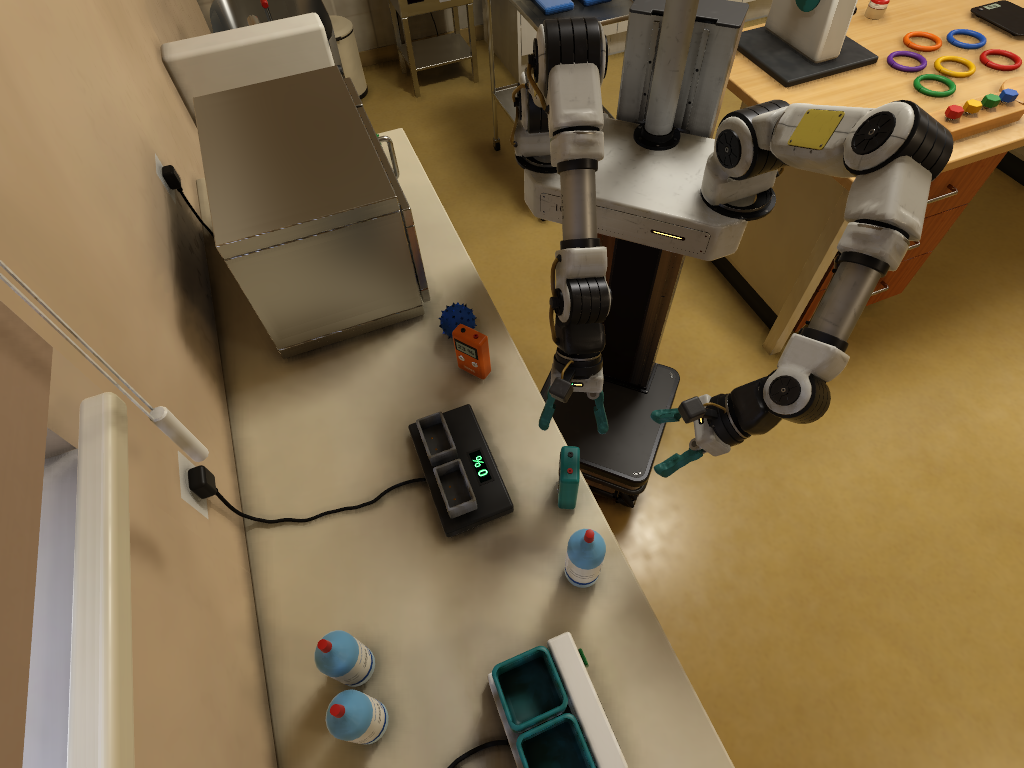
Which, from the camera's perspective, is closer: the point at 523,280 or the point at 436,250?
the point at 436,250

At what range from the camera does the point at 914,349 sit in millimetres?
2204

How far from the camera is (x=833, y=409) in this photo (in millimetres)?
2067

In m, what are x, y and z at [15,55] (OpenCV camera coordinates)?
(-0.637, -0.422, 0.741)

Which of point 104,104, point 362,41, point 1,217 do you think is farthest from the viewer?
point 362,41

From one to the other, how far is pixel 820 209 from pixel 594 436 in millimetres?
1028

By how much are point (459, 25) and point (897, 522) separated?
11.029 ft

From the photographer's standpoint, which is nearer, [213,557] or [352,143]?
[213,557]

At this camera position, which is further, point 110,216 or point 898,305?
point 898,305

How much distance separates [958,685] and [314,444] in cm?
180.1

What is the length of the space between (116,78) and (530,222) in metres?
1.783

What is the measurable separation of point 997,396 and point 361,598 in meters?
2.323

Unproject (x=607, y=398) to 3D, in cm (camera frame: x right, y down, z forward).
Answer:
(30.4, 4.6, 183.4)

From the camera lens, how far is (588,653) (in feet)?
2.749

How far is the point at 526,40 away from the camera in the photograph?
3.199m

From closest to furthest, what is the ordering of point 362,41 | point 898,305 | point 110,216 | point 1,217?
1. point 1,217
2. point 110,216
3. point 898,305
4. point 362,41

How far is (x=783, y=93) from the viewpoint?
1825 mm

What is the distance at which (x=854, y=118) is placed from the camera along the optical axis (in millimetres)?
717

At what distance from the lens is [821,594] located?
171.2cm

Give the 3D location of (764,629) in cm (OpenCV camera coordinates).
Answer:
(72.8, 70.8, 166.3)

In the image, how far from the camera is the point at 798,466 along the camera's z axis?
1.947m

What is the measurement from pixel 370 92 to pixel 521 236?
1544mm

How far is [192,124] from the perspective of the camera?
1736 millimetres
